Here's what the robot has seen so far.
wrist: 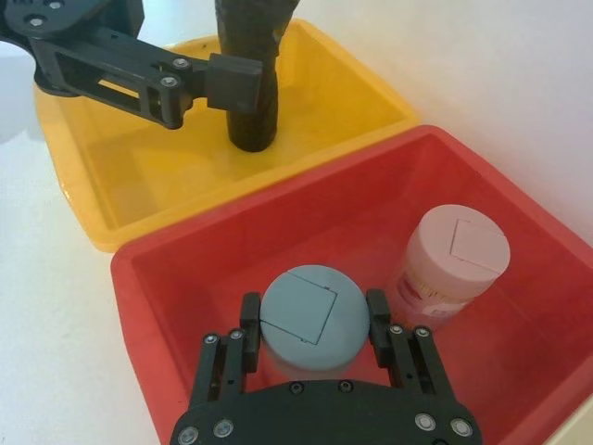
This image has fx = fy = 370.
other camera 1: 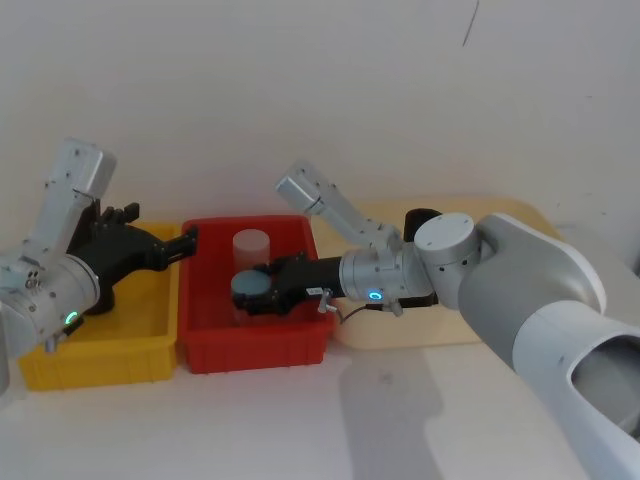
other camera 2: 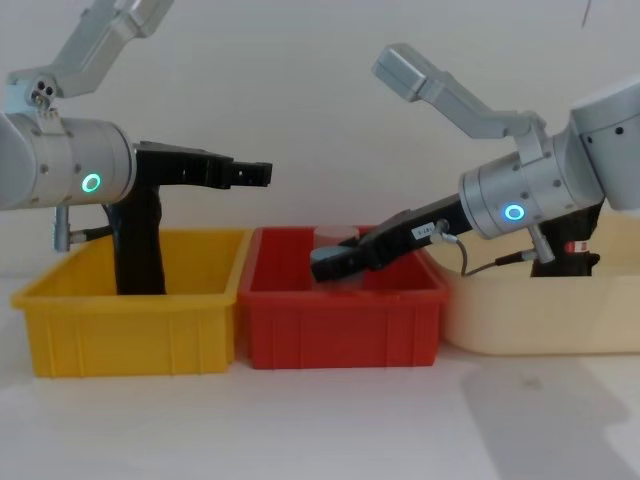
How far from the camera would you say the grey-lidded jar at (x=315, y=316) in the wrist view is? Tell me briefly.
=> Roughly 6 inches.
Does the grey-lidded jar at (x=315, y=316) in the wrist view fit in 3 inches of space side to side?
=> Yep
